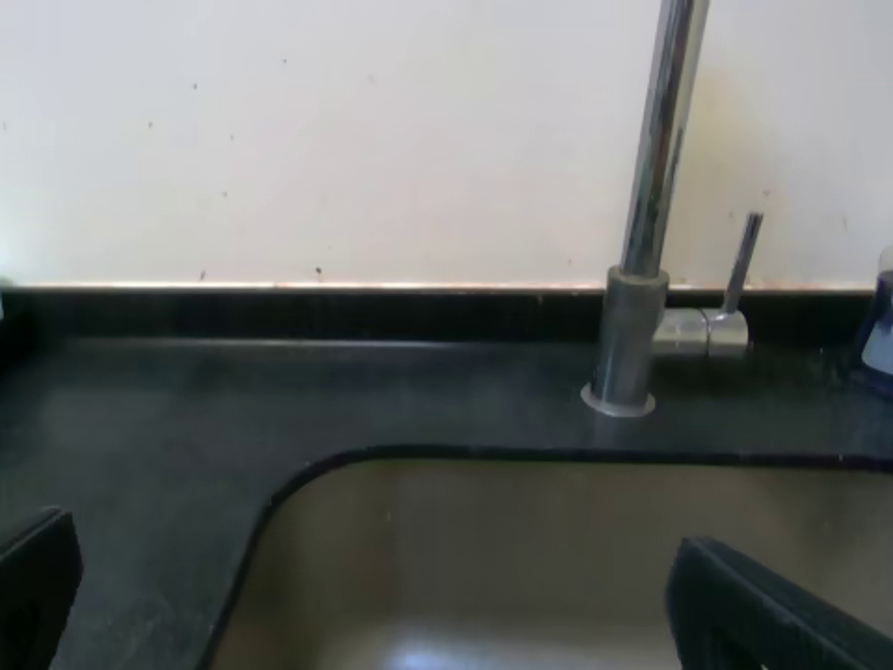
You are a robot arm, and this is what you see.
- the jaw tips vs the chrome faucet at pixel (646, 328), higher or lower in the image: lower
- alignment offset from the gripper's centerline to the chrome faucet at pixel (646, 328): 16.7 centimeters right, 9.8 centimeters down
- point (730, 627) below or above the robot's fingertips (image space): below
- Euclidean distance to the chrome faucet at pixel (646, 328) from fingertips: 33.6 centimeters
